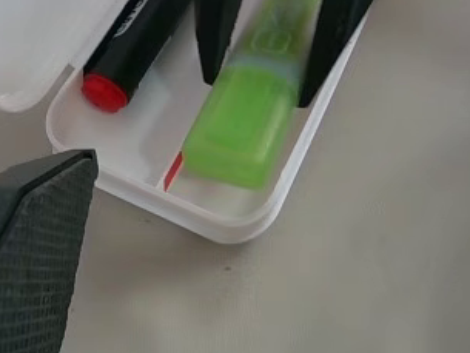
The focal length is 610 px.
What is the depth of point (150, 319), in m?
0.190
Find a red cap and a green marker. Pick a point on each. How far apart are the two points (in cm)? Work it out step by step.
Red cap: at (102, 93), depth ≈ 21.6 cm
Green marker: at (233, 147), depth ≈ 19.3 cm
Gap across the image ≈ 5.1 cm
Depth gap = 21.6 - 19.3 = 2.3 cm
Distance = sqrt(gap across the image^2 + depth gap^2) = sqrt(5.1^2 + 2.3^2) = 5.6 cm
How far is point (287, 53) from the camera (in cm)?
20.9
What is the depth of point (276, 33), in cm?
21.5
